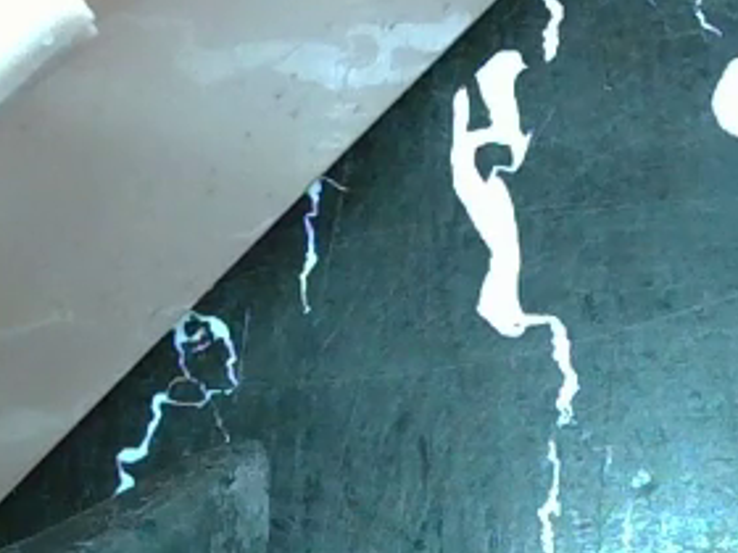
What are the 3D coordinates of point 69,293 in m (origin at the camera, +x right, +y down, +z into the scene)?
(-0.038, 0.003, 0.161)

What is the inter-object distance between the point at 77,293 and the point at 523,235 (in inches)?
2.71

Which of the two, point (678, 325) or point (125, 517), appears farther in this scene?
point (678, 325)

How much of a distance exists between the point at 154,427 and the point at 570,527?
6.6cm

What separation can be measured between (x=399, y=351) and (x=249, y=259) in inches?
1.15

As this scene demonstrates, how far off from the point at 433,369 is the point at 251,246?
36mm

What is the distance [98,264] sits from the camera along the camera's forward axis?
0.161m

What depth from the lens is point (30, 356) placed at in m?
0.163

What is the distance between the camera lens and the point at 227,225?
0.182m

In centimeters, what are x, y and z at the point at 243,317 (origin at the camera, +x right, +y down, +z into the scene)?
(-1.9, 0.7, 18.9)

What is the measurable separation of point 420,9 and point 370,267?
0.042m

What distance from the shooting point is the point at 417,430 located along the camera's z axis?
0.179 metres

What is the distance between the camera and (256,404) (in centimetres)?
18.4

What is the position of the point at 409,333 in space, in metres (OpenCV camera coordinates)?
(0.007, 0.009, 0.185)

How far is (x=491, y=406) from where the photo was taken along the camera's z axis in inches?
7.03

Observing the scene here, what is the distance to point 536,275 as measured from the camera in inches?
7.32

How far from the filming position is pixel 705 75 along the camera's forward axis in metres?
0.196

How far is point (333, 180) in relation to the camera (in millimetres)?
197

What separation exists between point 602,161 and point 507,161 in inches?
0.63

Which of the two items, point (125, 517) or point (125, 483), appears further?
point (125, 483)
